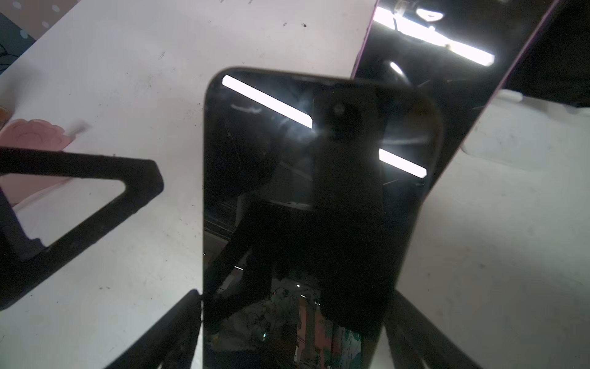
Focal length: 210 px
Kindly provide the distance between pixel (455, 228) and pixel (435, 335). [inches] Number only.

5.4

Kindly provide the distance between pixel (234, 144) and pixel (113, 40). [inches] Number only.

13.4

Kindly provide the distance between pixel (122, 47) and pixel (334, 330). [inches] Number only.

14.6

How far off is pixel (334, 330) from whoever took this picture (inches)? Number only.

3.0

